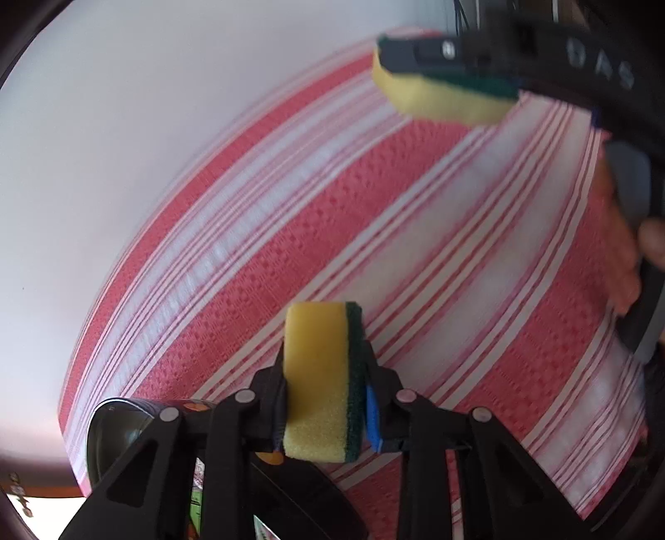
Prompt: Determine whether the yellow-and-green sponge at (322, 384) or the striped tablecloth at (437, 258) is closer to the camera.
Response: the yellow-and-green sponge

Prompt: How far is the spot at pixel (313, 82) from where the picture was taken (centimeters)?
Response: around 28.5cm

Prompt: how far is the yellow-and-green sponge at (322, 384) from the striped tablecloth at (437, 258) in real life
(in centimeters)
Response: around 11.8cm

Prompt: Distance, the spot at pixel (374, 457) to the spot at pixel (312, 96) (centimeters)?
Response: around 38.5cm

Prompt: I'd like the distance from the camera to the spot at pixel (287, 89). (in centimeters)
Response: around 29.9cm

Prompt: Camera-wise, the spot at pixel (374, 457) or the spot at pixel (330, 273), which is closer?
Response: the spot at pixel (374, 457)

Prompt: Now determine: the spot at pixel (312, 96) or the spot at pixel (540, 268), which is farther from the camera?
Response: the spot at pixel (312, 96)

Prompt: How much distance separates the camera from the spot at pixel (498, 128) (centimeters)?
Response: around 17.4cm

